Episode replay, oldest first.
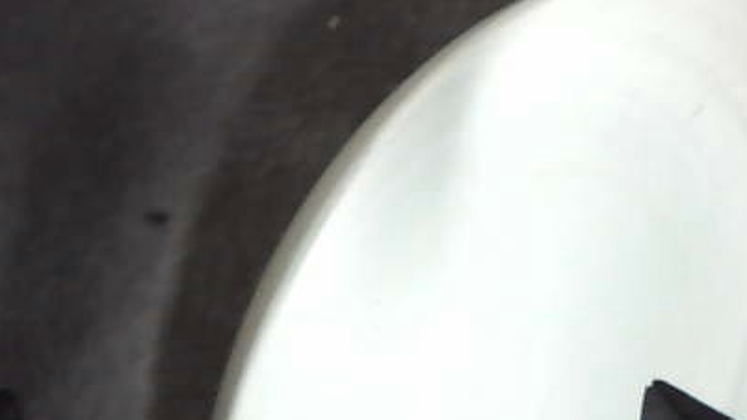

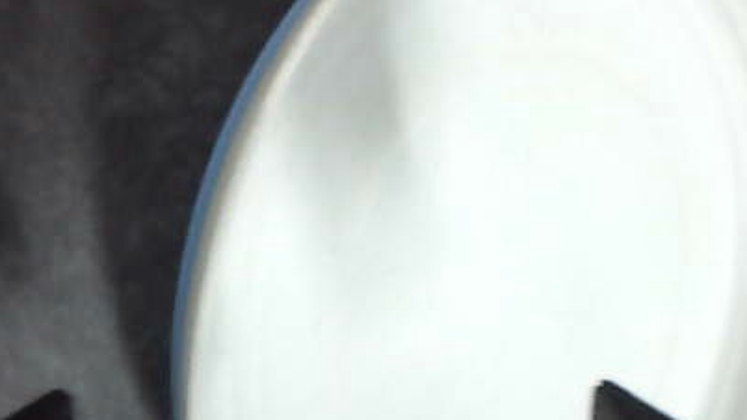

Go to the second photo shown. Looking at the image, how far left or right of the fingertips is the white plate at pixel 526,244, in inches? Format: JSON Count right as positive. {"right_in": 1.7}
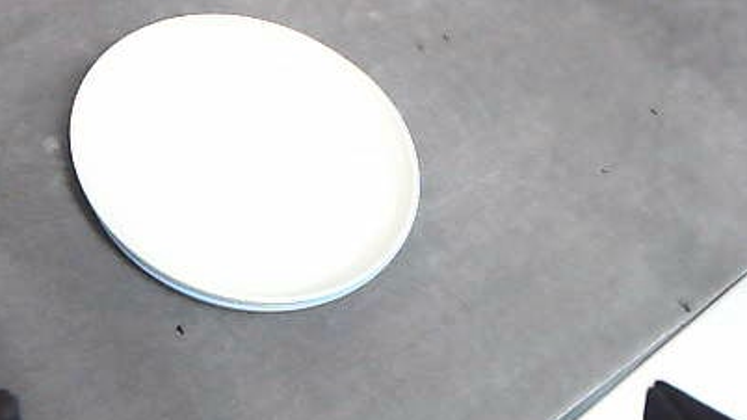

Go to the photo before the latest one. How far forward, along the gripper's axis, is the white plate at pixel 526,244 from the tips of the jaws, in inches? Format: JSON {"estimate_in": 3.0}
